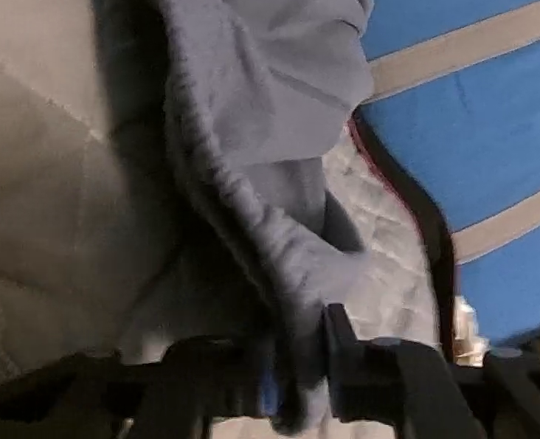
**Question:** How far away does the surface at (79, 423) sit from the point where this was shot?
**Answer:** 6.7 cm

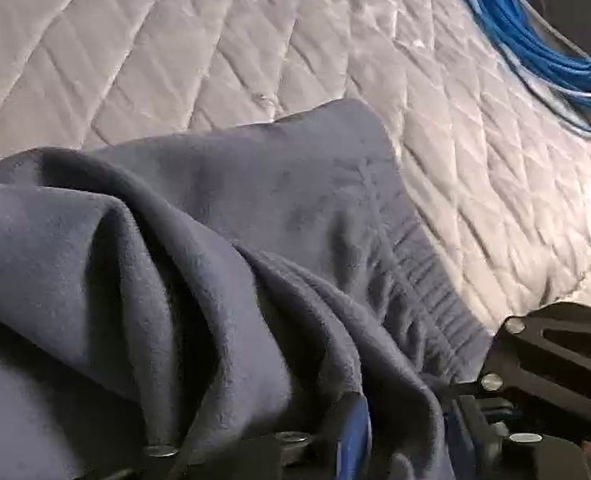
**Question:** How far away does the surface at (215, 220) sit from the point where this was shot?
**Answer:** 22.1 cm

